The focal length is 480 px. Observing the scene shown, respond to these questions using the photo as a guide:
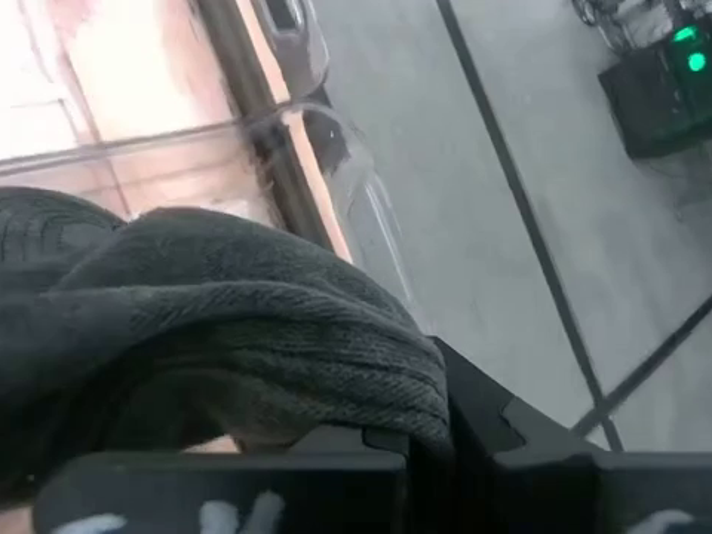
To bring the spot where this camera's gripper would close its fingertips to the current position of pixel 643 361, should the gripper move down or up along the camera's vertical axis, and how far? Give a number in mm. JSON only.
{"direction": "down", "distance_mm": 385}

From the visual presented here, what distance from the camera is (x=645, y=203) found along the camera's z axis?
2.286m

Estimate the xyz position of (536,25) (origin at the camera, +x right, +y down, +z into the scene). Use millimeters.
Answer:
(793, -1060, 2086)

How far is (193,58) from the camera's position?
1.093ft

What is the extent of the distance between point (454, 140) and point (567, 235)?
25.13 inches

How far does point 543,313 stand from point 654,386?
0.744m

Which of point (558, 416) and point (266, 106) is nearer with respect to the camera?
point (266, 106)

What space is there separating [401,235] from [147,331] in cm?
140.7

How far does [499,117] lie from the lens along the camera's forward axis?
6.028 ft

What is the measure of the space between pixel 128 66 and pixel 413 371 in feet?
1.029

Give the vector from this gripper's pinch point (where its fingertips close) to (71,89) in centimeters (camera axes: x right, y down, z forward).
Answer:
(-18.3, -12.5, 18.1)

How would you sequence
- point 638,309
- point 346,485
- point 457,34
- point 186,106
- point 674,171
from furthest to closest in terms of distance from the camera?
1. point 674,171
2. point 638,309
3. point 457,34
4. point 186,106
5. point 346,485

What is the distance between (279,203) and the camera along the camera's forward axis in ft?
1.129

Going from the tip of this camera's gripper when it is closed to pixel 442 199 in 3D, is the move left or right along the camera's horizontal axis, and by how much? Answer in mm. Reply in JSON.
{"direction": "right", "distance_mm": 278}

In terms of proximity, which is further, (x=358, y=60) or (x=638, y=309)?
(x=638, y=309)

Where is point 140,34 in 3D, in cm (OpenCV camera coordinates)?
(-14.1, -15.2, 31.7)

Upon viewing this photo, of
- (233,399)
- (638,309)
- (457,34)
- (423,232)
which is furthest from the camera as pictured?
(638,309)

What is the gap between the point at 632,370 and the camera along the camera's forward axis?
1.971 meters

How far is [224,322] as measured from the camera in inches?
3.62

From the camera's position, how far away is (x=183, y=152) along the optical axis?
0.318 m

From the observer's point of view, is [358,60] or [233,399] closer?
[233,399]

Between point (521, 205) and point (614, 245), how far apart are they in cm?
59.2

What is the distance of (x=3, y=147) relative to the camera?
267 mm

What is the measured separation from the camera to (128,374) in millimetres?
98

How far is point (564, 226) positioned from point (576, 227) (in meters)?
0.078

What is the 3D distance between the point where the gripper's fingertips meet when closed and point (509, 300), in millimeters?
1654

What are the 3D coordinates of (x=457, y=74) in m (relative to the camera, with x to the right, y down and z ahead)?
(0.376, -0.708, 1.763)
